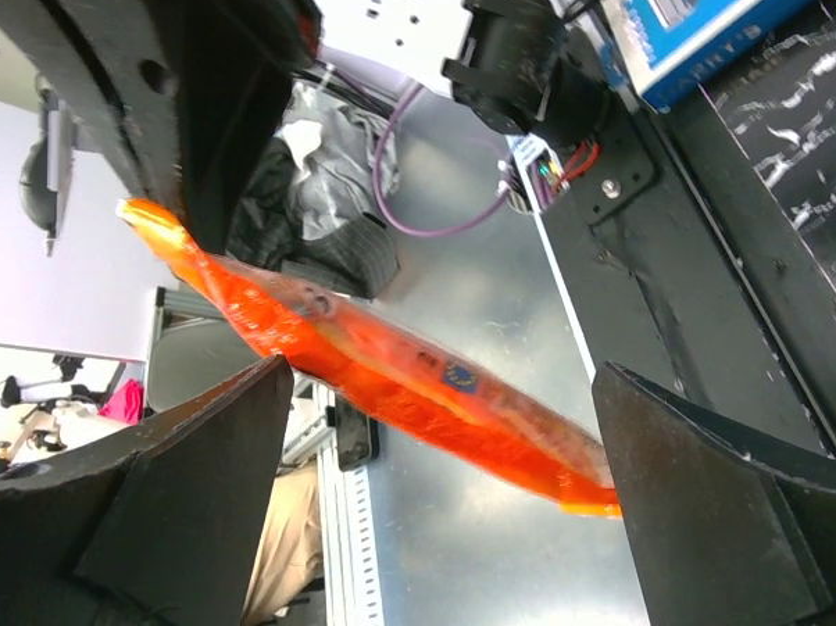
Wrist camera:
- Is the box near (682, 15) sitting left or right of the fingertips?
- Right
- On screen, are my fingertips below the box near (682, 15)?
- Yes
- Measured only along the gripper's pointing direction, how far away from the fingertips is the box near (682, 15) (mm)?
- Around 319 millimeters
